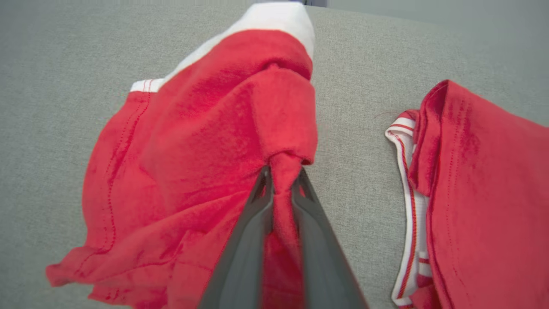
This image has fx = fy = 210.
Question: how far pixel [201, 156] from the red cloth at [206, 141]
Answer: 0.9 cm

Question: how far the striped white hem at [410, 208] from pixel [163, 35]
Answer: 32.8 cm

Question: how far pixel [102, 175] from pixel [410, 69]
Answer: 31.3 cm

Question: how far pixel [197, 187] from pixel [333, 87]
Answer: 17.6 cm

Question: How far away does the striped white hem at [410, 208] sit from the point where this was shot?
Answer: 17.6 cm

